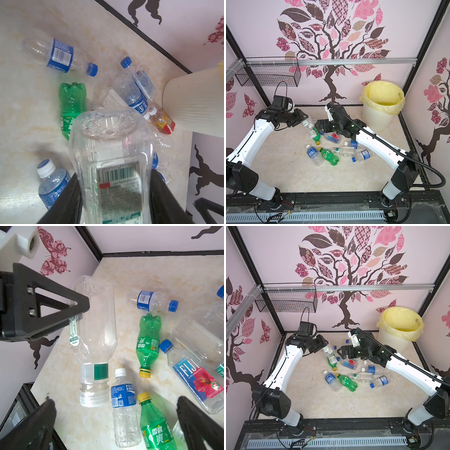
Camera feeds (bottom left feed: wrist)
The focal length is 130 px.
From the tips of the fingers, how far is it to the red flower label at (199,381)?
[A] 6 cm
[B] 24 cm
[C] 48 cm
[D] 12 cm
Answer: [B]
